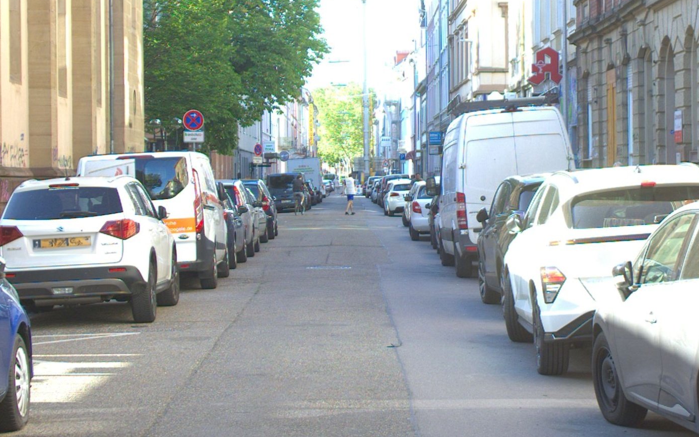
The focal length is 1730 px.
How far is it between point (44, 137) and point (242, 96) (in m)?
21.6

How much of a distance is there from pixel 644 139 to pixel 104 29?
15.0m

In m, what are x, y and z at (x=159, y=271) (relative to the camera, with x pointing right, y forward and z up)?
(-2.01, 18.26, -0.55)

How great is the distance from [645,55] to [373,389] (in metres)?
22.7

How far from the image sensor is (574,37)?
45.1 metres

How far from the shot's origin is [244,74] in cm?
6467

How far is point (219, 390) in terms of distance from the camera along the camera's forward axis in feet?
40.7

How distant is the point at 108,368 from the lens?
13.9 m

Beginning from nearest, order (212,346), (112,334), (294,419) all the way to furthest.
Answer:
(294,419) < (212,346) < (112,334)

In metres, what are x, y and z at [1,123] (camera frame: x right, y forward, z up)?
(-6.22, 30.95, 1.68)

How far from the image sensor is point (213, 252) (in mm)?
23897

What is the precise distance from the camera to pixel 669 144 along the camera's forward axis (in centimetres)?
3132

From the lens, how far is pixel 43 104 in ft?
122

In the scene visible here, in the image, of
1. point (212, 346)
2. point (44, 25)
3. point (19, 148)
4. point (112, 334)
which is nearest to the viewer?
point (212, 346)

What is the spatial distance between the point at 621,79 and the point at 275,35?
3011cm

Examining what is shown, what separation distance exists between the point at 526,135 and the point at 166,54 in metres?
32.5

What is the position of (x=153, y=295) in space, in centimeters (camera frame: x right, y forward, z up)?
(-209, 1841, -81)

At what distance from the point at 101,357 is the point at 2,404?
4.55 meters

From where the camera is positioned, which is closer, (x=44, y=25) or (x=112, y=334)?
(x=112, y=334)

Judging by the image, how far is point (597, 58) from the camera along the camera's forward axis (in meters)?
39.9

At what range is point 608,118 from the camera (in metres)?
40.1

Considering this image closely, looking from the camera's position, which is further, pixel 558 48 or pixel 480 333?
pixel 558 48
